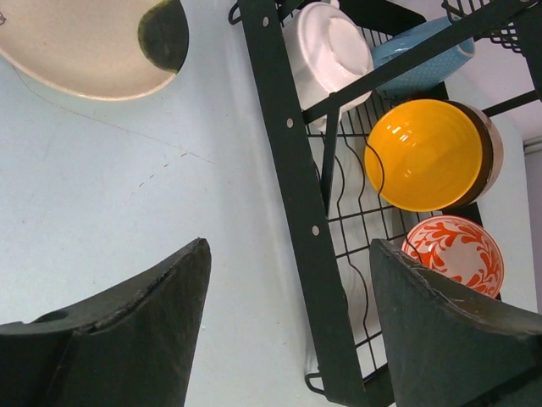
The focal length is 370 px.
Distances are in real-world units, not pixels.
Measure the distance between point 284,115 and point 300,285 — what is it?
0.163m

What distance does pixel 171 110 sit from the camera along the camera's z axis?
316 millimetres

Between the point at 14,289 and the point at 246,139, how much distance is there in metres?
0.216

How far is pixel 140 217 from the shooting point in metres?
0.284

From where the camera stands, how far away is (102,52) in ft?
0.956

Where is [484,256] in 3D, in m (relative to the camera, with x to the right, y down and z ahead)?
(0.247, 0.061, 0.403)

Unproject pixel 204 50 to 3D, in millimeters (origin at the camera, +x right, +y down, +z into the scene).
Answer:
(-62, -145, 348)

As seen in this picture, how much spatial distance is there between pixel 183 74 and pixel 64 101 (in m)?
0.101

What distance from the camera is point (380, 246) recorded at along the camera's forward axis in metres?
0.131

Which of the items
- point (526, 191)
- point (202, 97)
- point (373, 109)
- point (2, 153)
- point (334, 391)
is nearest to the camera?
point (2, 153)

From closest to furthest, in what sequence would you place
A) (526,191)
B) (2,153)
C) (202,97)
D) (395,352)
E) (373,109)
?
(395,352)
(2,153)
(202,97)
(373,109)
(526,191)

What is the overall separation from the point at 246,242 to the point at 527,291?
62.0 centimetres

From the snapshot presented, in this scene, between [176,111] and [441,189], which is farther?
[441,189]

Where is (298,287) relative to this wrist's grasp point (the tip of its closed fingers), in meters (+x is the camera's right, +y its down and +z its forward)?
(0.021, 0.064, 0.206)

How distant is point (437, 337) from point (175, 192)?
0.840ft

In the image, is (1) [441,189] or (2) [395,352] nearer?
(2) [395,352]

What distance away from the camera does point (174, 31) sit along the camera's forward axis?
1.031 feet

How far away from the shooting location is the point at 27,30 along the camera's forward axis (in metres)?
0.264

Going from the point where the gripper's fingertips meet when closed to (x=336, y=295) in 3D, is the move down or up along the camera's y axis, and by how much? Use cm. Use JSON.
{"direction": "down", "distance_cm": 5.6}

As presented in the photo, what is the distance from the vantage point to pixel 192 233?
1.002ft

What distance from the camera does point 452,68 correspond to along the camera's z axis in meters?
0.403

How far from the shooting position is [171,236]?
29.5cm

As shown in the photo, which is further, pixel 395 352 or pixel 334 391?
pixel 334 391

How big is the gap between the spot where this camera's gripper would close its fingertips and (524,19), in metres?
0.164

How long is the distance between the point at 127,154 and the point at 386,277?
9.14 inches

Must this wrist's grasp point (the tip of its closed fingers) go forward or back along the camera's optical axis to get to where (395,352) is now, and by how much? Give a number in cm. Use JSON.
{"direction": "back", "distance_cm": 3.7}

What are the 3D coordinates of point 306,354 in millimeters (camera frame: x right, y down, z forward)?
(34, 145, 345)
